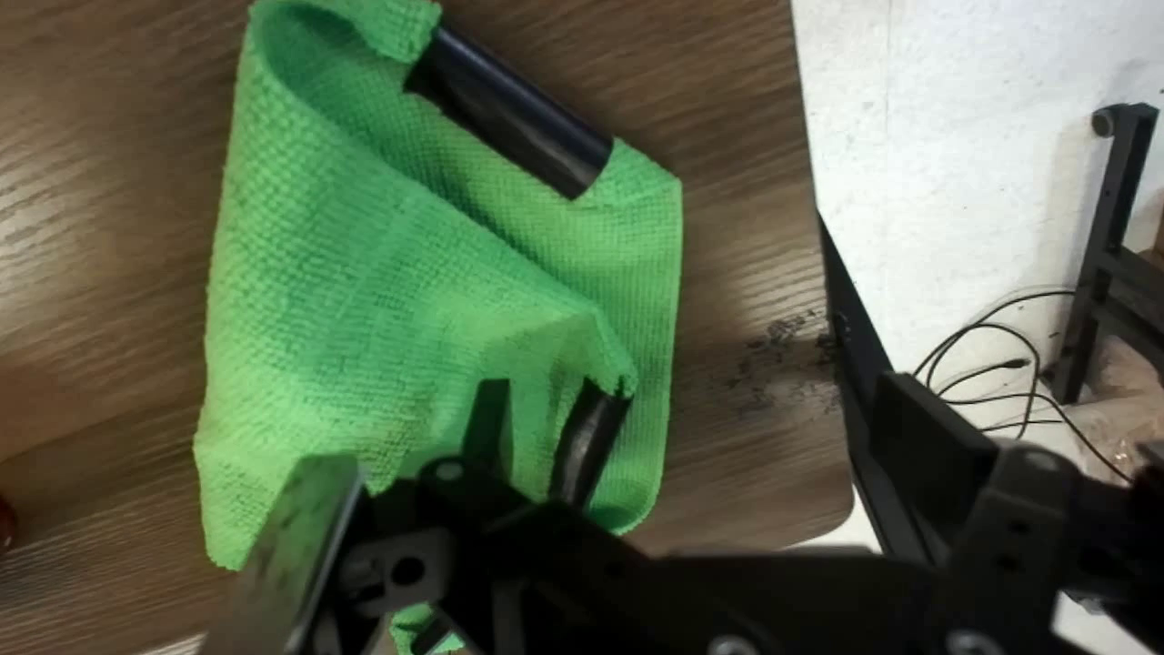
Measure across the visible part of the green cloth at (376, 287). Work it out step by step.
Real span ≈ 12.0 cm
Edges: (210, 274), (674, 312)
Span in pixels = sqrt((674 - 210)^2 + (312 - 274)^2) = 466 px
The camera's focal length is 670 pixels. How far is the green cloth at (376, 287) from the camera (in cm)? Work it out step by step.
Distance from the camera = focal length * real span / span in pixels = 670 * 12.0 / 466 = 17.3 cm
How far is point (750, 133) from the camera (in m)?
0.170
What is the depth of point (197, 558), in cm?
24.7
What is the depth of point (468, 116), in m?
0.154
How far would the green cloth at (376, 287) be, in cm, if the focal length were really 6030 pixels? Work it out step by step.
Distance from the camera = focal length * real span / span in pixels = 6030 * 12.0 / 466 = 155.3 cm
